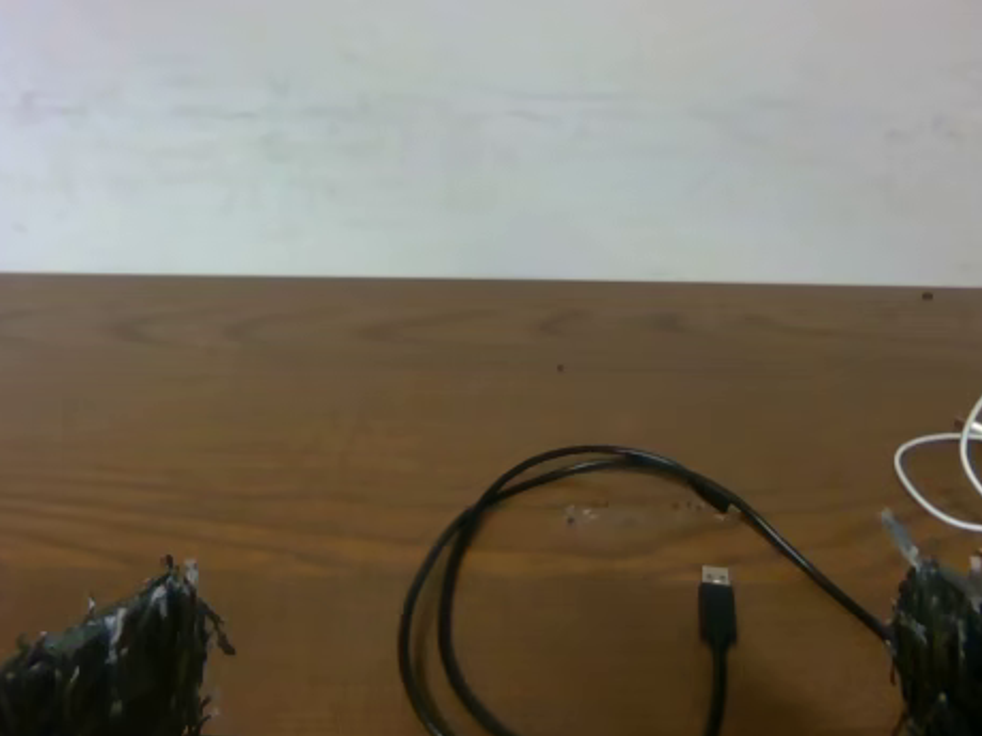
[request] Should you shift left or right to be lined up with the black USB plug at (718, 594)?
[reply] Right.
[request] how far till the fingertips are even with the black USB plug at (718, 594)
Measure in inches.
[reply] 6.7 inches.
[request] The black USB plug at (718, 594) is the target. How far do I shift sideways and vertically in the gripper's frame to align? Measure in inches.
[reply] 3.2 inches right, 5.6 inches down.
